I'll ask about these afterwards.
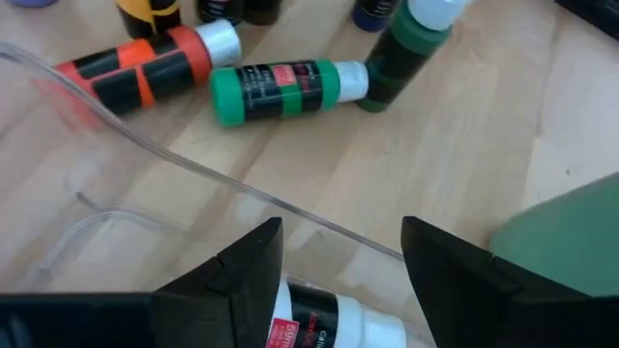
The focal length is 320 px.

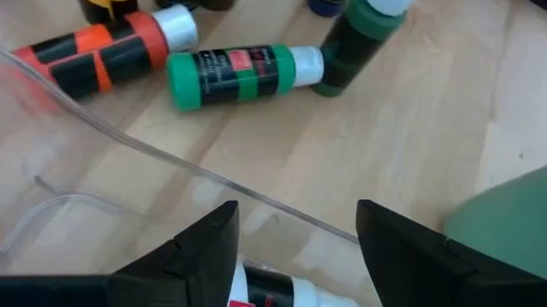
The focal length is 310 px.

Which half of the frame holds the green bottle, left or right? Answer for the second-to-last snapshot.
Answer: Right
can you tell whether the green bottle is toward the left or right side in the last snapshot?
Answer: Right
